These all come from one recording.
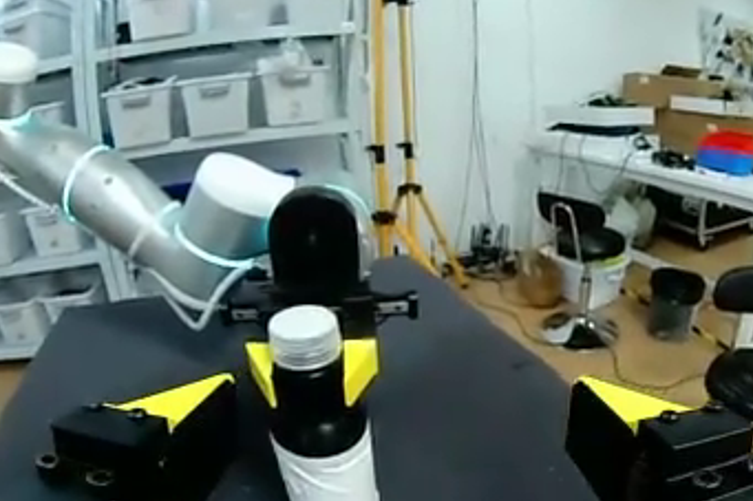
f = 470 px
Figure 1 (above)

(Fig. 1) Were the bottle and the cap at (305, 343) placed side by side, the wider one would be the bottle.
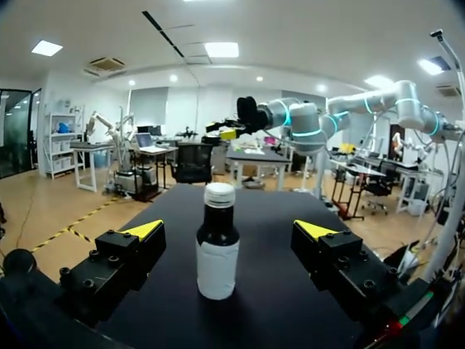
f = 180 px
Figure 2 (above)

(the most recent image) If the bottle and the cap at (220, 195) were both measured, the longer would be the bottle.
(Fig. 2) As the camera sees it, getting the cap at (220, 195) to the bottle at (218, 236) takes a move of 0.3 cm to the left, 5.5 cm down and 0.4 cm back.
